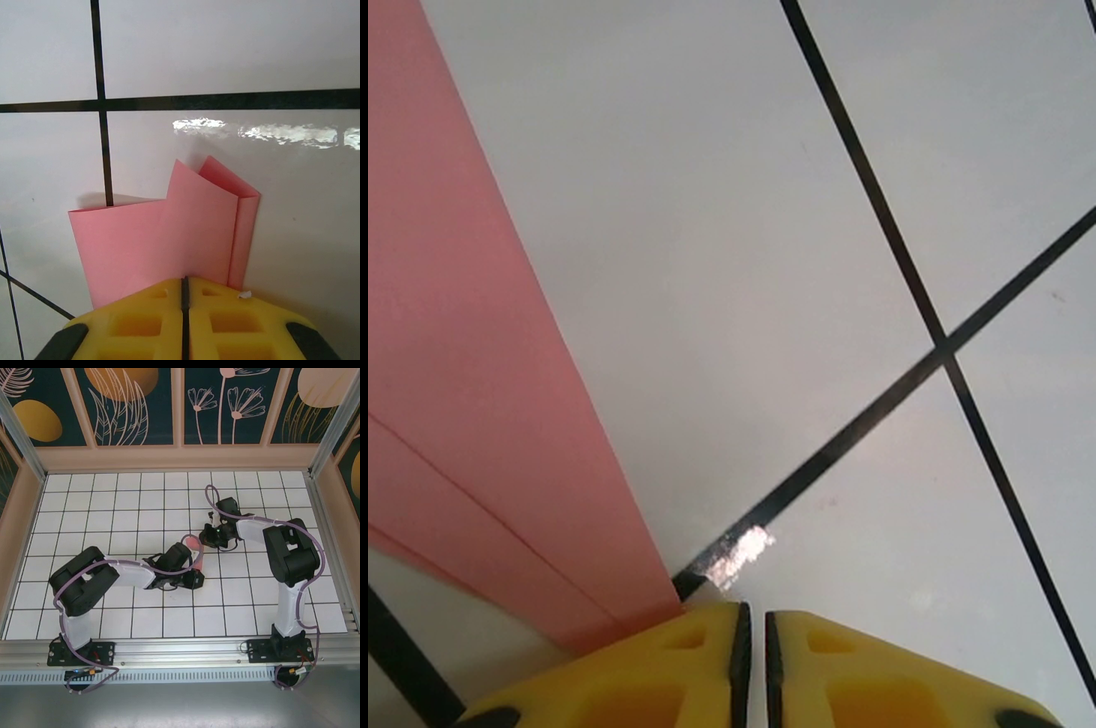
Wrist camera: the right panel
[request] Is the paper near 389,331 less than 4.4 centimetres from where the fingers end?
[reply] no
